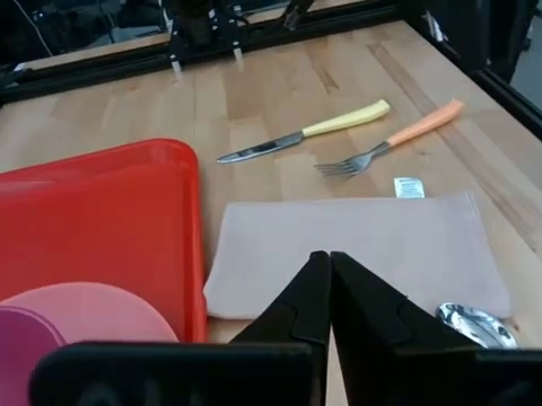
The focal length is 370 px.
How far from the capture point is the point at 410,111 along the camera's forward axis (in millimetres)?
447

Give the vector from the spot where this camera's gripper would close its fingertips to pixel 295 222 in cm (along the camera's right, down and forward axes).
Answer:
(1.0, -0.1, 24.1)

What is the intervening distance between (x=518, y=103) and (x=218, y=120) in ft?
1.224

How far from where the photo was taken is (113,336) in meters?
0.282

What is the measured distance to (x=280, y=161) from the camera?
417mm

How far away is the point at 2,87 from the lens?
636 mm

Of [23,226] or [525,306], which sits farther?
[23,226]

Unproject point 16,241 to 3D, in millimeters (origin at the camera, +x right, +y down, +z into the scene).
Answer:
(-267, 41, 389)

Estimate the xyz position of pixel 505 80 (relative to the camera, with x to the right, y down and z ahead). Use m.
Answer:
(0.326, -0.170, 0.495)

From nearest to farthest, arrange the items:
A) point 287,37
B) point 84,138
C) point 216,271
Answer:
point 216,271
point 84,138
point 287,37

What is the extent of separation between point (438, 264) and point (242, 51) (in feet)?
1.610

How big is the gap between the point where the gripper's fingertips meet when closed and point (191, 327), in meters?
0.201

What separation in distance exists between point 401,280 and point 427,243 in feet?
0.151

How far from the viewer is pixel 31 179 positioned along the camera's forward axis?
44.4 centimetres

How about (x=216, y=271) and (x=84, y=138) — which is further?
(x=84, y=138)

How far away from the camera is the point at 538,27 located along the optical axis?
218.3cm

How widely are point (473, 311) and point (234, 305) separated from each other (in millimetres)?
177

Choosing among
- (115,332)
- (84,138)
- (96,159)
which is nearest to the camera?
(115,332)

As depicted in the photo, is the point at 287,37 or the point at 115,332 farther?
the point at 287,37

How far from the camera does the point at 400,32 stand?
60.7cm

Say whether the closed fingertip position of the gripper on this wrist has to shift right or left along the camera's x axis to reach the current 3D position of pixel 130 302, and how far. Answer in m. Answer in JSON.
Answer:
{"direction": "left", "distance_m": 0.126}

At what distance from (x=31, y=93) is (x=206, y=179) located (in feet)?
1.393

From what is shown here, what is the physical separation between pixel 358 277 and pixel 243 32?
0.635 m

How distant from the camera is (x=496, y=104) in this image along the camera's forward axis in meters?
0.434

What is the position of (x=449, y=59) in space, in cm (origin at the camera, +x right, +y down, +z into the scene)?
(26.5, -21.3, 52.9)

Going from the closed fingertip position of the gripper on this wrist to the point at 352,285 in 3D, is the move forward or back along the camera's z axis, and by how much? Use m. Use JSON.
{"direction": "back", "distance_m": 0.029}

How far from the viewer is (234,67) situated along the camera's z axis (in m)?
0.602
